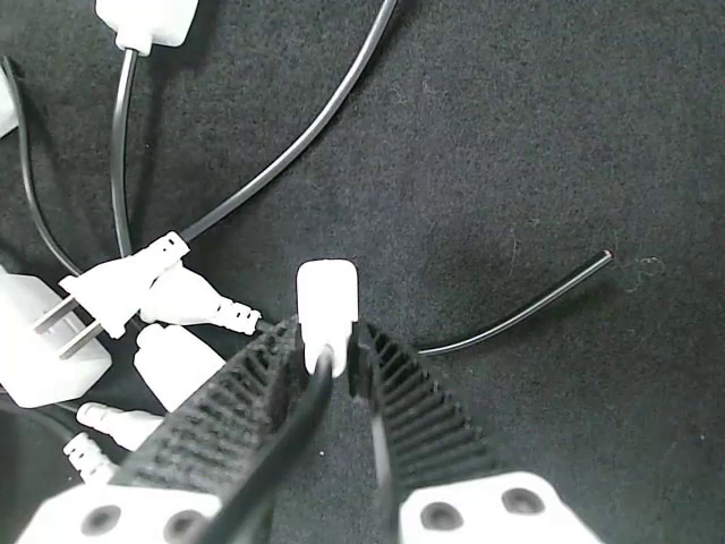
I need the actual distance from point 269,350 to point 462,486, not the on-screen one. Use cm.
Roughly 5.5 centimetres in a straight line.

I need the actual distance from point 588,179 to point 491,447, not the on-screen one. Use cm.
Roughly 12.0 centimetres in a straight line.

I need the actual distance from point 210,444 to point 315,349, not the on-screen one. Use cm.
Roughly 4.4 centimetres in a straight line.

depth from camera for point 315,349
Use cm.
Roughly 12.9 centimetres.

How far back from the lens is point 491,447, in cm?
Estimated at 9.0 centimetres.

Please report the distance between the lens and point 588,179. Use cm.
About 17.7 centimetres.

